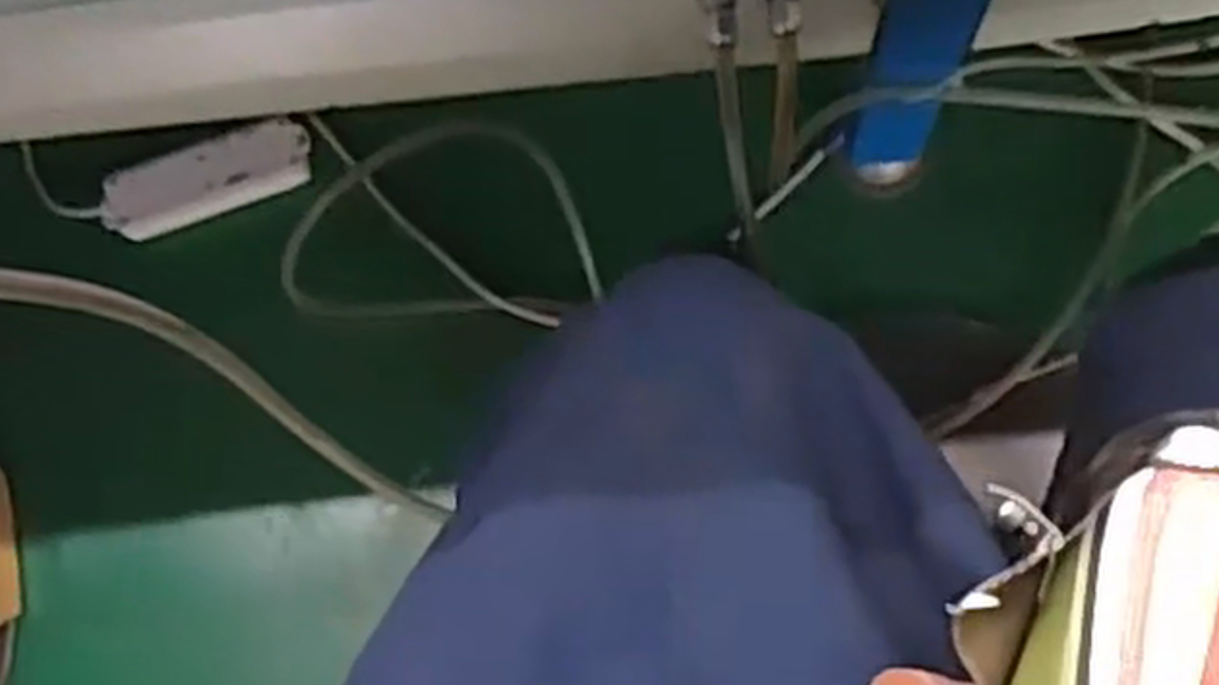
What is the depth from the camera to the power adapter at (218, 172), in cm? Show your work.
Opposite edges: (99, 218), (310, 142)
Physical size across the line of sight ~ 16.2 cm
Size in pixels = sqrt((310 - 99)**2 + (218 - 142)**2) = 224 px
Focal length ~ 1400 px
Distance = focal length * physical size / size in pixels = 1400 * 16.2 / 224 = 101.2 cm
